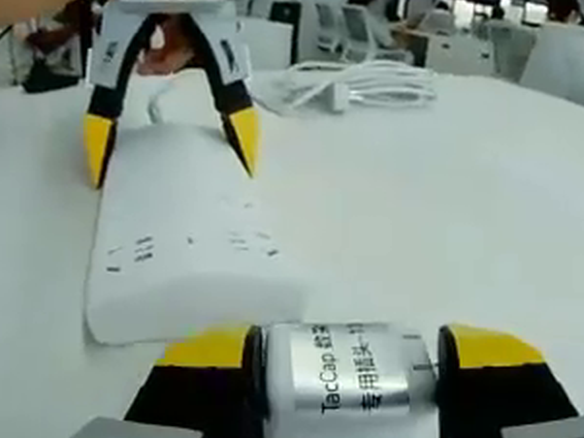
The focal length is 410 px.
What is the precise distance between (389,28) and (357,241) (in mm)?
3038

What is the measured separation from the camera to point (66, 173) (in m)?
0.288

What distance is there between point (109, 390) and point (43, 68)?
60.3cm

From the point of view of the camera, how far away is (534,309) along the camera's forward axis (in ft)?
0.570

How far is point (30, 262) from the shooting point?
18.9 centimetres

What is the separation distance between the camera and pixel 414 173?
0.324 m

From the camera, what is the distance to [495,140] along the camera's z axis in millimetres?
427

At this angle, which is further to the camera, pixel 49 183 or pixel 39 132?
pixel 39 132

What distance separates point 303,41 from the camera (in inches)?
175.34

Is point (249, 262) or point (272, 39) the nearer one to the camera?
point (249, 262)

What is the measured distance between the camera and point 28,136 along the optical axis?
0.357 metres

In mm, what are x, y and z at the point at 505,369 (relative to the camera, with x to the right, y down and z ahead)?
(47, 36, 81)

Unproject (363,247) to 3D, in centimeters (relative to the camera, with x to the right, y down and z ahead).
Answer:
(3.9, 1.6, 22.6)

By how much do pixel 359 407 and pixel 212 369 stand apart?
37 mm

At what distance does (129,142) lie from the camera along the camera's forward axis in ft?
0.902

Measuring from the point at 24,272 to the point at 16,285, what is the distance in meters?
0.011

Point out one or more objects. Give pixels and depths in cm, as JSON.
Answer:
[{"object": "charger", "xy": [348, 371], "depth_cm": 9.6}]

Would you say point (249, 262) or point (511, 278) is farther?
point (511, 278)
